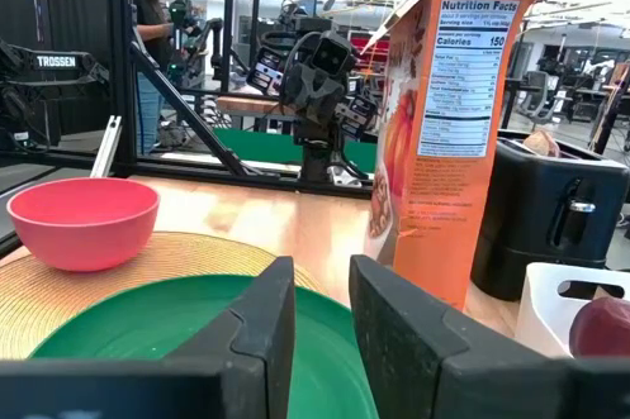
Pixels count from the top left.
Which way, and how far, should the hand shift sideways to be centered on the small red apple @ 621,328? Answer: 0.242 meters right.
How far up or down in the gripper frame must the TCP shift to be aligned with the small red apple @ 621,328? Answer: 0.131 meters down.
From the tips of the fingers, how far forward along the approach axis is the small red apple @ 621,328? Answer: Approximately 0.153 meters.
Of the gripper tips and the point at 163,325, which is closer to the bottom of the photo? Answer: The point at 163,325.
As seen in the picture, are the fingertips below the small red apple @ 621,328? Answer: No.
